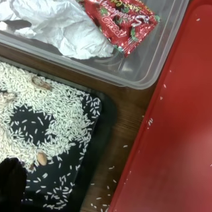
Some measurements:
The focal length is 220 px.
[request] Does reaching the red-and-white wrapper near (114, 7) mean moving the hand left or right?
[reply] left
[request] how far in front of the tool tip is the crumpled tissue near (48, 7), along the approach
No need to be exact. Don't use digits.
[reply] seven inches
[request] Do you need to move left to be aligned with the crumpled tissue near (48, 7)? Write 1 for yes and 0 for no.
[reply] 1
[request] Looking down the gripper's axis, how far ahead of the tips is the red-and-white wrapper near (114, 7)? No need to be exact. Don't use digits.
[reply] seven inches
